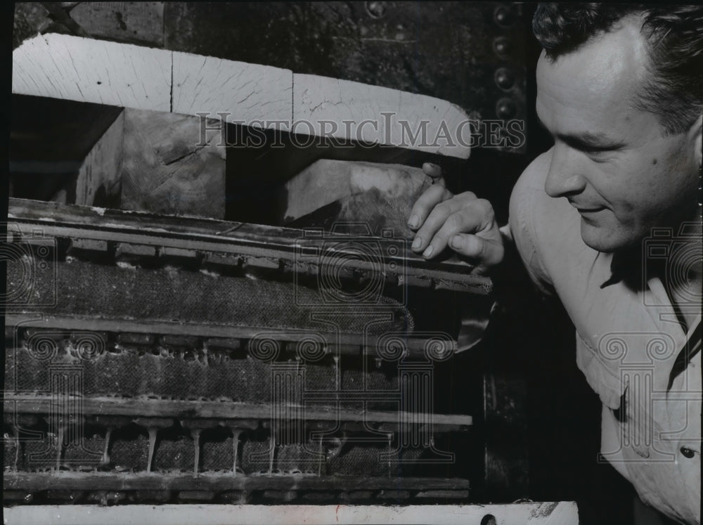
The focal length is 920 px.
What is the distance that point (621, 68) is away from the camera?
0.97 meters

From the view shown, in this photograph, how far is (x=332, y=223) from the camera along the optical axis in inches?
41.6

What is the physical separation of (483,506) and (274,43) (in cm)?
60

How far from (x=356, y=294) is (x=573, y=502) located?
35cm

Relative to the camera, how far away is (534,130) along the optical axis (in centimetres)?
119

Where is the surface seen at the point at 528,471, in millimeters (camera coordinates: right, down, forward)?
(223, 264, 1156)

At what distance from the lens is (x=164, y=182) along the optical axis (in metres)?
1.01

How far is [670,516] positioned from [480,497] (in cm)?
22

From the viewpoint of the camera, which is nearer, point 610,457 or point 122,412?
point 122,412

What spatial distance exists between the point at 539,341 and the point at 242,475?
426 mm

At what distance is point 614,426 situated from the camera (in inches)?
43.6

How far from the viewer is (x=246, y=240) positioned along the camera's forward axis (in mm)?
1002

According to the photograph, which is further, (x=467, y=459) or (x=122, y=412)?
(x=467, y=459)

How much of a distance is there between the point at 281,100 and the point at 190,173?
14 centimetres

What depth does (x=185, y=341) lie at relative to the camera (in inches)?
38.4

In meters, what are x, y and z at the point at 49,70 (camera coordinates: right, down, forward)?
(-0.33, -0.21, 0.99)

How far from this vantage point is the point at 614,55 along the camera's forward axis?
0.97 m

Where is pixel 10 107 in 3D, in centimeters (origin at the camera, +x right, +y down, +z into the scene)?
(-36, -16, 97)

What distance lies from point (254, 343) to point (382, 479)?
22cm

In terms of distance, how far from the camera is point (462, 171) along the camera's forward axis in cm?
115
